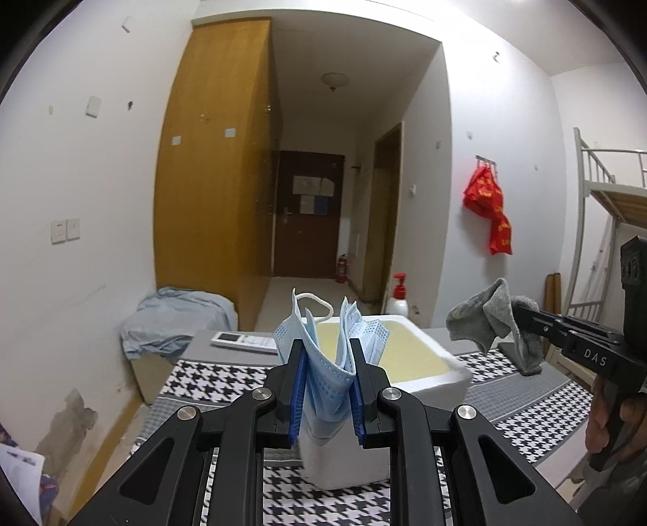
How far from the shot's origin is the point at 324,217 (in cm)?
388.4

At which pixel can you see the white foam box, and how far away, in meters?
(437, 384), 0.200 meters

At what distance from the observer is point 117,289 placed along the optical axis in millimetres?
934

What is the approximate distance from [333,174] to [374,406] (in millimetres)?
4038

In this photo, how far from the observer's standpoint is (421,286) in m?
1.731

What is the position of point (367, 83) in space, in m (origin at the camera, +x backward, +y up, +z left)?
(-2.004, 2.101, -0.446)

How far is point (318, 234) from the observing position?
155.06 inches

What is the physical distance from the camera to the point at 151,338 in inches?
37.33

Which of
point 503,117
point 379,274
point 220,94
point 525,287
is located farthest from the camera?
point 379,274

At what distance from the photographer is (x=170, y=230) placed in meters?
1.296

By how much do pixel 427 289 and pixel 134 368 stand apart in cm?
188.8

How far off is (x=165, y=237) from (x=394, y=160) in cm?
218.0

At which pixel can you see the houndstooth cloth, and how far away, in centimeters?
(210, 380), 40.7 centimeters

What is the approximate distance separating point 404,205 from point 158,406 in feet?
7.006

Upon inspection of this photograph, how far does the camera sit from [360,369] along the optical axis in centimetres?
9.4

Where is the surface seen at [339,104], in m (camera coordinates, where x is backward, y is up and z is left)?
(-2.663, 2.313, -0.185)

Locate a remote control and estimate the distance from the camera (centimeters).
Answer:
(245, 342), 53.6 centimeters

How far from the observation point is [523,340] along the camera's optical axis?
0.163m

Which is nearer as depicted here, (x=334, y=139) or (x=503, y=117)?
(x=503, y=117)
